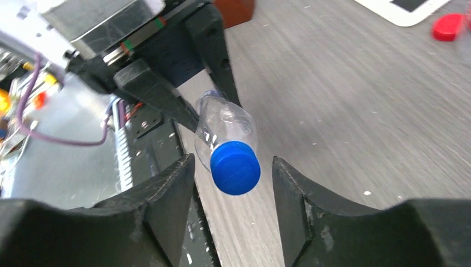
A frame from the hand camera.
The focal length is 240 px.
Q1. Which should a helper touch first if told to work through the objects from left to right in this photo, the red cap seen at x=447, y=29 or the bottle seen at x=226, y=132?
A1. the bottle

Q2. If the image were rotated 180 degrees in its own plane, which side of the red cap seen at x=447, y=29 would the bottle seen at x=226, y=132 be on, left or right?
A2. right

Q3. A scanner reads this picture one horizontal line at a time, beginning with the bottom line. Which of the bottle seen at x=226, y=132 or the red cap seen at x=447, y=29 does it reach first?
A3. the bottle

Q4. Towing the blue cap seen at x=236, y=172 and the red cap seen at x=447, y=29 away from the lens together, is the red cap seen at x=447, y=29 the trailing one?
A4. no

